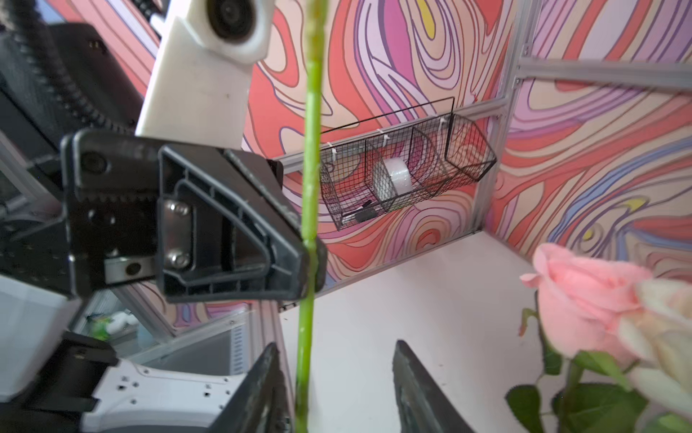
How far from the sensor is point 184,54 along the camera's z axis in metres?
0.111

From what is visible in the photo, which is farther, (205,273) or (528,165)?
(528,165)

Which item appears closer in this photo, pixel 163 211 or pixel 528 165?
pixel 163 211

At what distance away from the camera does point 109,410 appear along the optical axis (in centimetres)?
29.0

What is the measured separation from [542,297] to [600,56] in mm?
626

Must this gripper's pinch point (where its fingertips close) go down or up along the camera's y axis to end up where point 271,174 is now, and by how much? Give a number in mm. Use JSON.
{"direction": "up", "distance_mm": 69}

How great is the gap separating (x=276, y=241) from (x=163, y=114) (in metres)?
0.081

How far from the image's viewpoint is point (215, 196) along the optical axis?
0.342ft

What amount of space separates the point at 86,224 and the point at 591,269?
0.834 ft

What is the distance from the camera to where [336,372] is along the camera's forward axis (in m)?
0.533

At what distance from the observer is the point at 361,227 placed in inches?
28.11

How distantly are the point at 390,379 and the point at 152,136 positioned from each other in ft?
1.871

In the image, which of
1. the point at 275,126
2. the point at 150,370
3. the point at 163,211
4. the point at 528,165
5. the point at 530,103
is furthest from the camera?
the point at 528,165

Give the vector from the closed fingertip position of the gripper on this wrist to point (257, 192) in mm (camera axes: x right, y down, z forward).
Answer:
(-34, -60, 11)

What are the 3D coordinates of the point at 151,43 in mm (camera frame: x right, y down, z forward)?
(-290, -256, 385)

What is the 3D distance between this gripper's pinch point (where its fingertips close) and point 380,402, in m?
0.494

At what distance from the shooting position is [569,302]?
0.428 feet

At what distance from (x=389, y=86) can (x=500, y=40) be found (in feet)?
0.984

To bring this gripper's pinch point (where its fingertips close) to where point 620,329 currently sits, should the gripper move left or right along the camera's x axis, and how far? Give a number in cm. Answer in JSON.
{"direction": "right", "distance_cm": 13.8}

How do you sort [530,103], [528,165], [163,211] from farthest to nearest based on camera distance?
[528,165] > [530,103] > [163,211]

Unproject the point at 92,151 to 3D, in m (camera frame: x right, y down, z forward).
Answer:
(-0.095, -0.024, 0.095)

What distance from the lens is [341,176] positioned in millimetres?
581

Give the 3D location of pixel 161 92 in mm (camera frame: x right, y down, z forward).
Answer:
(-79, -53, 110)

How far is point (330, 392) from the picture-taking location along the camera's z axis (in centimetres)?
50.7

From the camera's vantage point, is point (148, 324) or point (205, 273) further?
point (148, 324)

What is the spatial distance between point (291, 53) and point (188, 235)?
1.471 feet

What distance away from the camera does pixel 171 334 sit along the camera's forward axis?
25.32 inches
